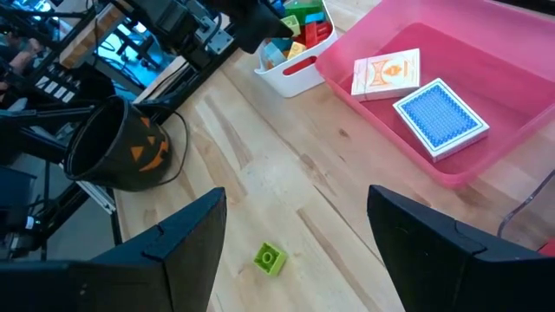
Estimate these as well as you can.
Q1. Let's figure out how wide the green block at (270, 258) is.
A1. 0.038 m

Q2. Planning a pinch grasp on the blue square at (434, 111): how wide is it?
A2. 0.055 m

